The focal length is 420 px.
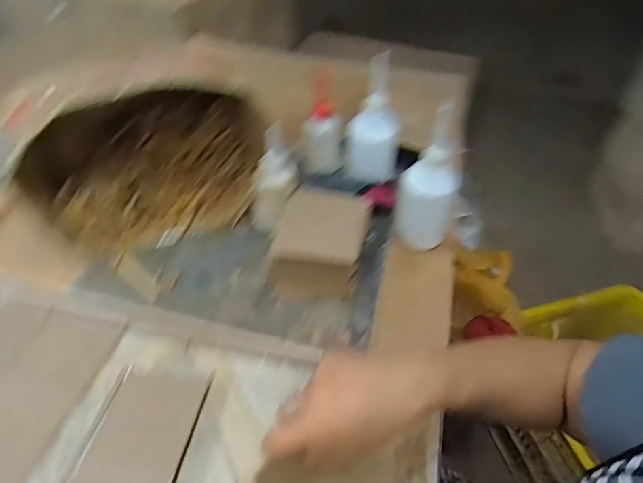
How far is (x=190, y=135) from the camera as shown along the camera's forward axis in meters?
0.67

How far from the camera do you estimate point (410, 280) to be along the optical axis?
57.9 centimetres

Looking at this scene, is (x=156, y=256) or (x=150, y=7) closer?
(x=156, y=256)

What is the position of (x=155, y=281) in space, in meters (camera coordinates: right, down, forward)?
(-0.227, 0.055, 0.574)

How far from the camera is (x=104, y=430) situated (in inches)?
16.93

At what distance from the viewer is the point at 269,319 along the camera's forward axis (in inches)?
20.65

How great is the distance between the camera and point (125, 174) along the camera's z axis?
0.61m

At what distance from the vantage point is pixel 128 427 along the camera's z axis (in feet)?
1.42

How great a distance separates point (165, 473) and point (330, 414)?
20.1cm

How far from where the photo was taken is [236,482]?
1.326 feet

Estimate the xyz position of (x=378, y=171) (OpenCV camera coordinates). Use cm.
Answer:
(9.2, -11.2, 67.6)

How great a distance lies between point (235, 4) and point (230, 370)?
173.9cm

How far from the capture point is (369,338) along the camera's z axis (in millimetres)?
511

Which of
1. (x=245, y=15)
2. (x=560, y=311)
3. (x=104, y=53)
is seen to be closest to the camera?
(x=560, y=311)

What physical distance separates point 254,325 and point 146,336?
0.13 m

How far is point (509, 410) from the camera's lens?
35.7 centimetres

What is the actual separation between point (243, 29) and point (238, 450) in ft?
5.96

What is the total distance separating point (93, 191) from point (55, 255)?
101 millimetres

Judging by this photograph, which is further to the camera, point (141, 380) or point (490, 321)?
point (490, 321)

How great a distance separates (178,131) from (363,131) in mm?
291

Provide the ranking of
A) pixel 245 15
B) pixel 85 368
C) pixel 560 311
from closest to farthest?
pixel 85 368, pixel 560 311, pixel 245 15

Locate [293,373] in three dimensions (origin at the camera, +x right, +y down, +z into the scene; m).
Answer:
(-0.032, 0.148, 0.471)

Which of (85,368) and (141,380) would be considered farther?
(85,368)
